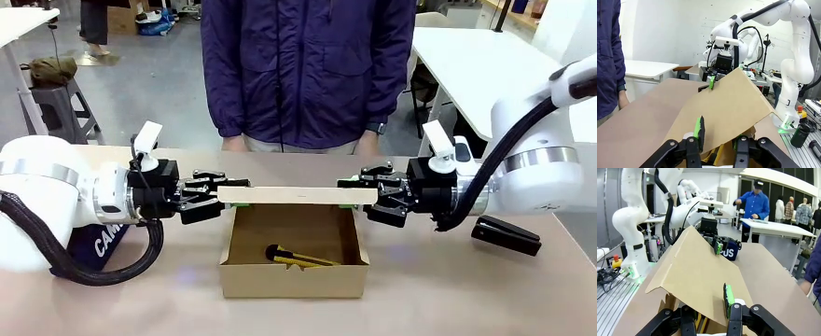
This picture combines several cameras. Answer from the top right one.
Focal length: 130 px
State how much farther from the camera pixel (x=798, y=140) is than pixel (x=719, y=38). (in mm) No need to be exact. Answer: 94
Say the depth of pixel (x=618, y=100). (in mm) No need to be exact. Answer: 449
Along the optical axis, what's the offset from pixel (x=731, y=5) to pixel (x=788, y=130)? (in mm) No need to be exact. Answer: -2132
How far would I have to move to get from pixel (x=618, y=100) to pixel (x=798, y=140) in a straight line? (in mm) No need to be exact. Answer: 864
